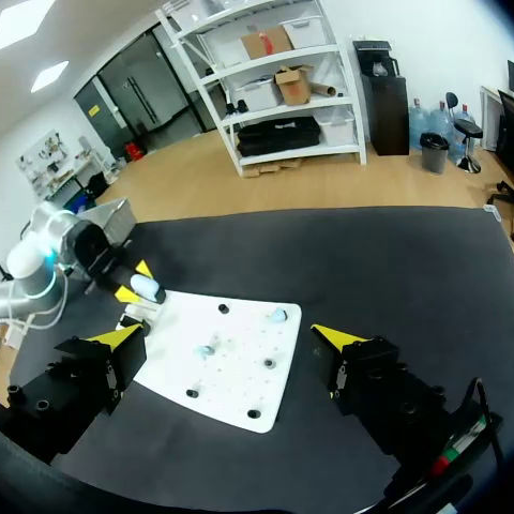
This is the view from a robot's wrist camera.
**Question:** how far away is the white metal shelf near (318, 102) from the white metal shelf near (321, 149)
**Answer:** 0.427 meters

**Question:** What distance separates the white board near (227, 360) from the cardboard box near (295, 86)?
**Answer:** 1.657 meters

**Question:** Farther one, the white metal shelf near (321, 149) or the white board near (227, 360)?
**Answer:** the white metal shelf

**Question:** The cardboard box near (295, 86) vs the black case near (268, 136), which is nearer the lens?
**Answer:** the cardboard box

